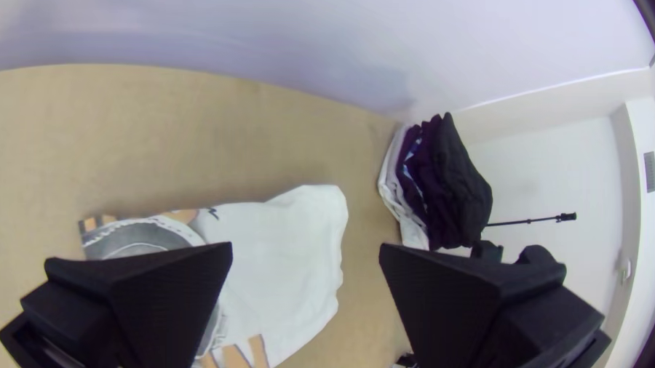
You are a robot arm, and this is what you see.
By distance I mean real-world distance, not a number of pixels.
need distance the spot at (247, 366) to the spot at (483, 140)
A string stretched from the spot at (247, 366) to the spot at (483, 140) would measure 192.6cm.

need distance the spot at (485, 305) to the spot at (425, 271)
A string stretched from the spot at (485, 305) to the spot at (425, 271) would measure 2.9cm.

need distance the spot at (447, 1) to the spot at (497, 205)
A string stretched from the spot at (447, 1) to the spot at (497, 205) would measure 169.6cm.

How far does the spot at (447, 1) lie from the point of view of this shot?
Along the camera's viewing axis, the spot at (447, 1) is 33.6cm out.

If you measured from the camera, would the spot at (160, 365) or the spot at (247, 366) be closer?
Of the spot at (160, 365) and the spot at (247, 366), the shallower in depth is the spot at (160, 365).

From the camera, how far is the spot at (483, 140)?
The spot at (483, 140) lies at roughly 158.2cm from the camera.

